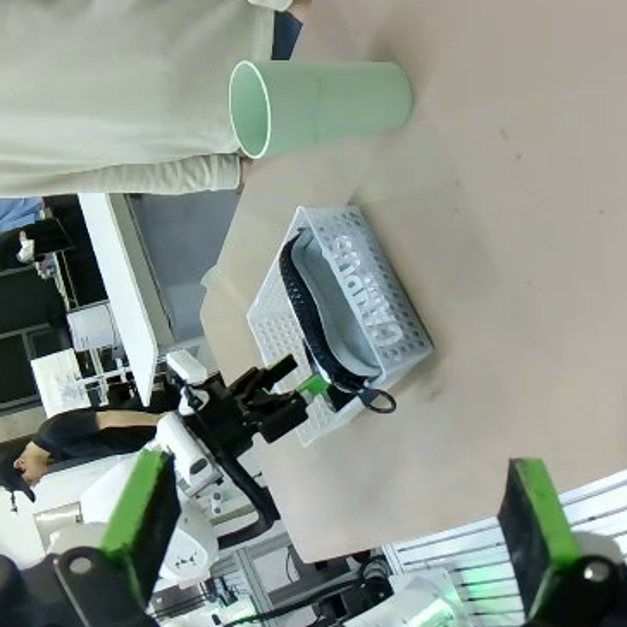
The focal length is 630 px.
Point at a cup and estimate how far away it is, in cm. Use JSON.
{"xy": [321, 109], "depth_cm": 48.7}
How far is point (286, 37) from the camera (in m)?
0.801
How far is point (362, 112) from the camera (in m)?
0.514
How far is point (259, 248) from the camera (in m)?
0.914
